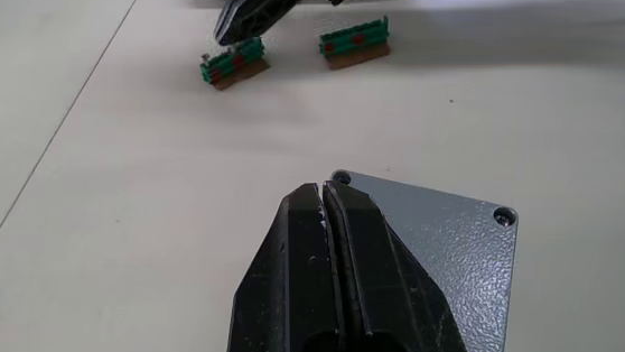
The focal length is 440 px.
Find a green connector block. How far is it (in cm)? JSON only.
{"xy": [341, 42], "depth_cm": 30.0}
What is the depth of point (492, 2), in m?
0.326
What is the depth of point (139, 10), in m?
0.389
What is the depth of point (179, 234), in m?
0.243
